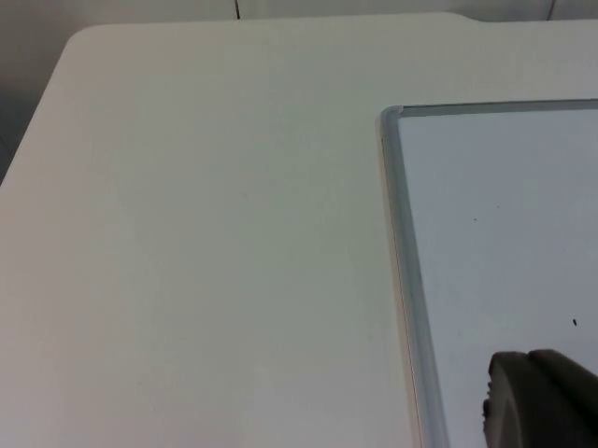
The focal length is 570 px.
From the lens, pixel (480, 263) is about 46.2cm away.
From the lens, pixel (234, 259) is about 47.4cm away.
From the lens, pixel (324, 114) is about 60.1cm away.
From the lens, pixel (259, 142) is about 57.4cm away.
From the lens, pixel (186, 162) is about 55.6cm away.
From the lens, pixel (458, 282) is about 45.1cm away.
